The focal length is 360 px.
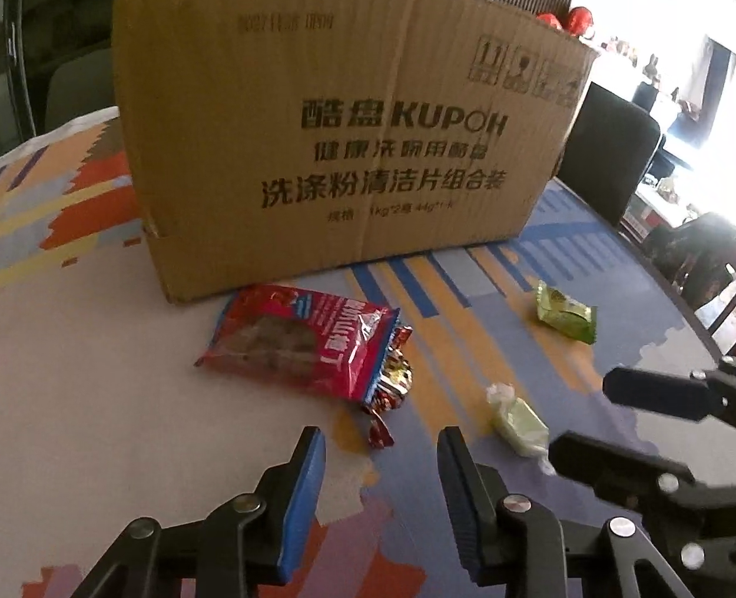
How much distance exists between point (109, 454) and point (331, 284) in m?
0.137

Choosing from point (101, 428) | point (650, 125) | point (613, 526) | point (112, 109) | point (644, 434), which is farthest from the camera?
point (650, 125)

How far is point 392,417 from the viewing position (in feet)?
0.473

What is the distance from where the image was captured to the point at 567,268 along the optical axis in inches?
9.44

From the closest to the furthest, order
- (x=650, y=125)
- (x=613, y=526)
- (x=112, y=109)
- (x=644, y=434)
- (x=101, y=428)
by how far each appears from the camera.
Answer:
(x=613, y=526) < (x=101, y=428) < (x=644, y=434) < (x=112, y=109) < (x=650, y=125)

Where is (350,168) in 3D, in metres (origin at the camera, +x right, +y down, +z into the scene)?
(-0.008, -0.057, 0.150)

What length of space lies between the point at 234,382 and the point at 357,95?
127mm

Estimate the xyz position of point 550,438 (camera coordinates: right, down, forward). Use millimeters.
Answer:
(85, 63, 144)

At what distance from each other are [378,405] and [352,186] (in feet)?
0.312

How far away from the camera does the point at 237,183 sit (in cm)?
13.2

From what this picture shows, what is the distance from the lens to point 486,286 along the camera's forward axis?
209 mm

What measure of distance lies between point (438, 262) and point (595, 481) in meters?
0.154

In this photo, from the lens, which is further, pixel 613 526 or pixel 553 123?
pixel 553 123

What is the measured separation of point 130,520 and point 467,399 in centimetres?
15.3

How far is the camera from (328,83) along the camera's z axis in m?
0.116

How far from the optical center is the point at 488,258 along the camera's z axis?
0.753ft

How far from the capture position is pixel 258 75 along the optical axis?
104 millimetres

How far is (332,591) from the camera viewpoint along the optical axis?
0.093m

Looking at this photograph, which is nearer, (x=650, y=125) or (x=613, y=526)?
(x=613, y=526)

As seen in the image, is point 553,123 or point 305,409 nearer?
point 305,409

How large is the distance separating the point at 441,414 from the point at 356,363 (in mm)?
46

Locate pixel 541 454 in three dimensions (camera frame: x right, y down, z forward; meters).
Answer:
(0.077, 0.067, 0.135)

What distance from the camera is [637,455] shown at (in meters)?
0.081
